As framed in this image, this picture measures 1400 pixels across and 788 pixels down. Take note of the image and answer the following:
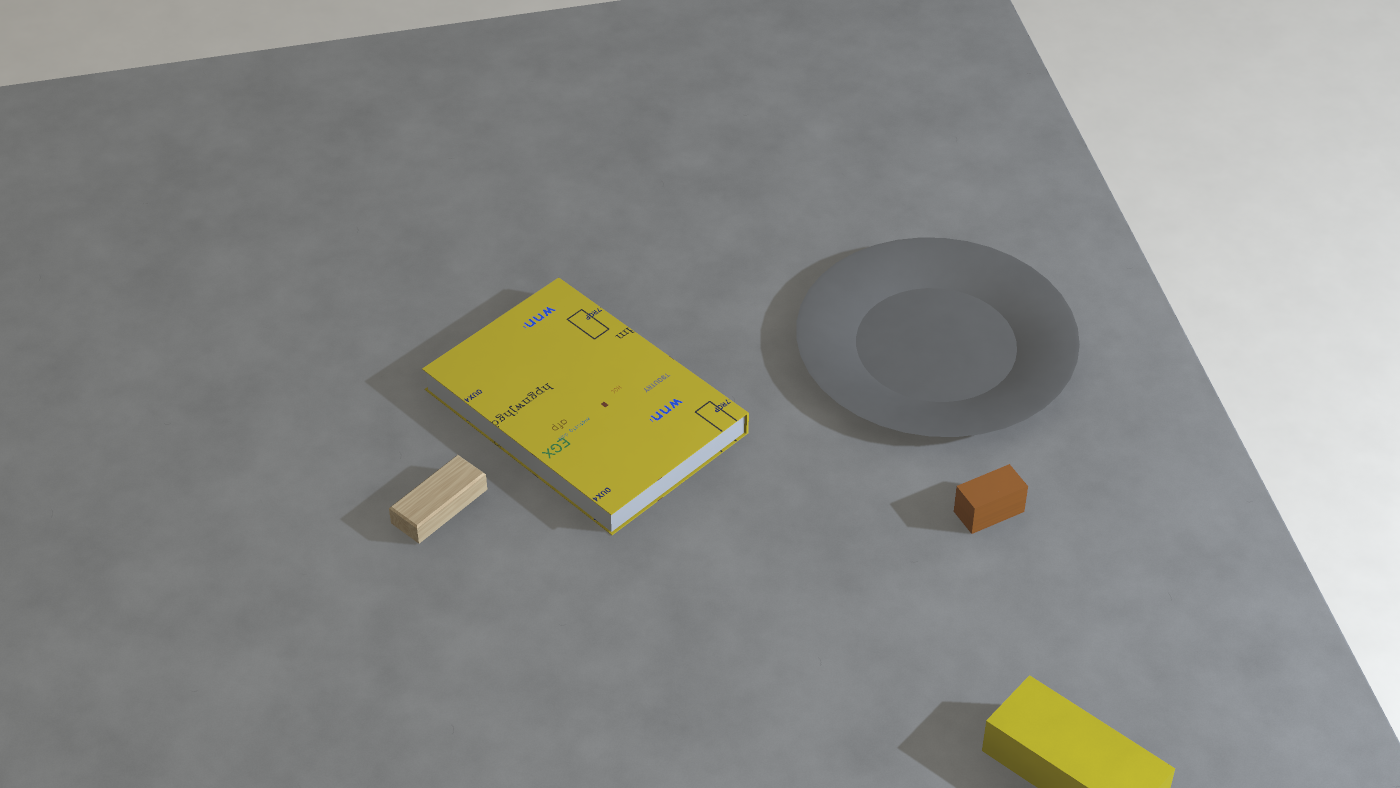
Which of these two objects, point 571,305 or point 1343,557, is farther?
point 1343,557

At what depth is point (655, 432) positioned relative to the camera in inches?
65.53

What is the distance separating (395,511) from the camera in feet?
5.313

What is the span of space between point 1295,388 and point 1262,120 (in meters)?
0.473

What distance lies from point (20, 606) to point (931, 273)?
27.67 inches

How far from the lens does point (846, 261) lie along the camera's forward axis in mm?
1796

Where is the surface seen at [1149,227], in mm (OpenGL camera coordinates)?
(544, 201, -2872)

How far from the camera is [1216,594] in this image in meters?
1.592

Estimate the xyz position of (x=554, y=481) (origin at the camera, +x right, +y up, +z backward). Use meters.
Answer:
(-0.101, -0.061, -1.652)

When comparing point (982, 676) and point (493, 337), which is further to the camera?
point (493, 337)

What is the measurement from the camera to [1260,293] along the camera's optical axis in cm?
279.3

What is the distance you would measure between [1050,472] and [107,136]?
0.812 meters

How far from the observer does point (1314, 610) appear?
1582 millimetres

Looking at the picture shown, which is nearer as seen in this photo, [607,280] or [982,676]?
[982,676]

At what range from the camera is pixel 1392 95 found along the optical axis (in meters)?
3.045

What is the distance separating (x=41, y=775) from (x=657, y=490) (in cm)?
44.8

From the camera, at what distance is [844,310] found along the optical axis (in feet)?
5.797
